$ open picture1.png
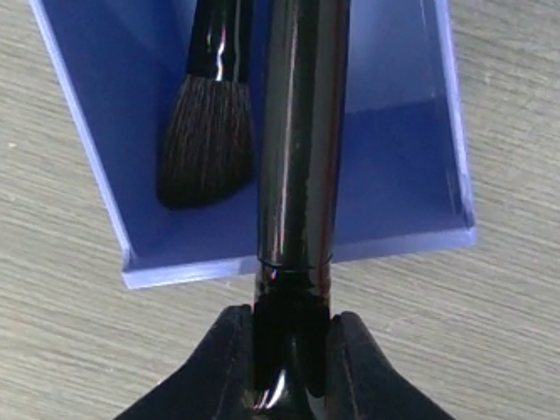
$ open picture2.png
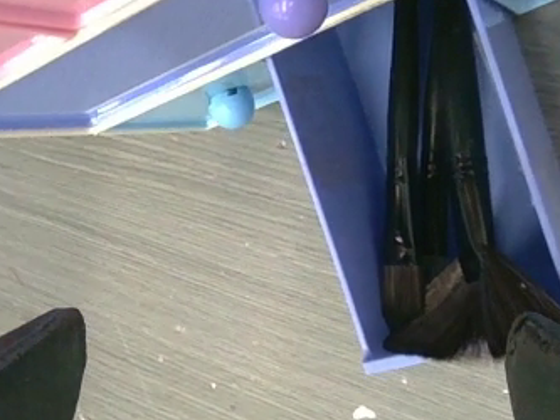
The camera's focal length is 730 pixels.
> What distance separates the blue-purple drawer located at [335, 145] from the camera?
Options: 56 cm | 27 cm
27 cm
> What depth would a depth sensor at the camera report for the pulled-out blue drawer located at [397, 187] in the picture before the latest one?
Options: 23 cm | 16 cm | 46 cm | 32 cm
16 cm
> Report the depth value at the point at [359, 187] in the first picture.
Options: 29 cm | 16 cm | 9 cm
16 cm
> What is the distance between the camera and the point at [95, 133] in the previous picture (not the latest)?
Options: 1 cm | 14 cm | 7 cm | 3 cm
14 cm
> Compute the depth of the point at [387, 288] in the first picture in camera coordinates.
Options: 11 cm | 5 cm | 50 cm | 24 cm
24 cm
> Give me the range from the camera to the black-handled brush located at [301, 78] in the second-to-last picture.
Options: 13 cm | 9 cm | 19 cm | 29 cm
13 cm
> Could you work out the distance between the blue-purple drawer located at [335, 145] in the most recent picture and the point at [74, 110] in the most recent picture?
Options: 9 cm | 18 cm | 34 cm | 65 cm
9 cm
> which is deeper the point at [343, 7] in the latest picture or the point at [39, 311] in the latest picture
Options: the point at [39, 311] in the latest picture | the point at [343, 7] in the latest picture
the point at [39, 311] in the latest picture
